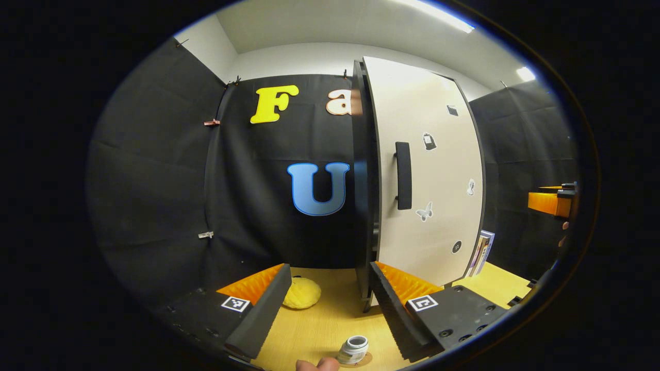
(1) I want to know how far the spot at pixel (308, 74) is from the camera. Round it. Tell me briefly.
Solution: The range from the camera to the spot at pixel (308, 74) is 0.82m.
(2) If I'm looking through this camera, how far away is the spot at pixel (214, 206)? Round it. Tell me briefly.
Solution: The spot at pixel (214, 206) sits 0.73m from the camera.
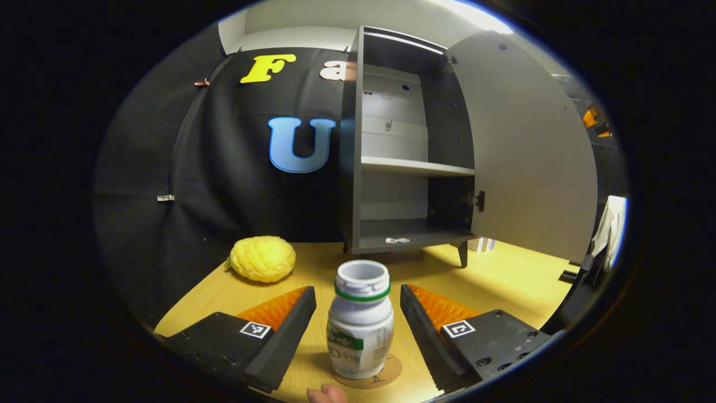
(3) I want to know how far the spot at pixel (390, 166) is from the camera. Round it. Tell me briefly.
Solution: The range from the camera to the spot at pixel (390, 166) is 0.38m.
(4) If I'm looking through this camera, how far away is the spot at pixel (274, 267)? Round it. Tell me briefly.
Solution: The spot at pixel (274, 267) sits 0.35m from the camera.
